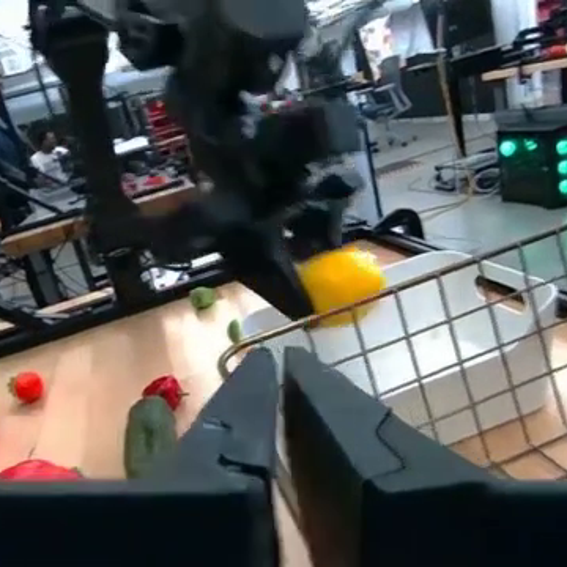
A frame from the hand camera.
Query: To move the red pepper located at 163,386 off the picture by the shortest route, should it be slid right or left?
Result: left
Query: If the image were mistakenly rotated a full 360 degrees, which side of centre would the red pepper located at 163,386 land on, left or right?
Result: left
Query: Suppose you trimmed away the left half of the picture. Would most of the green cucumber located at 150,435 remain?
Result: no
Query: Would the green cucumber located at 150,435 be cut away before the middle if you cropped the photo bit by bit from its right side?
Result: no
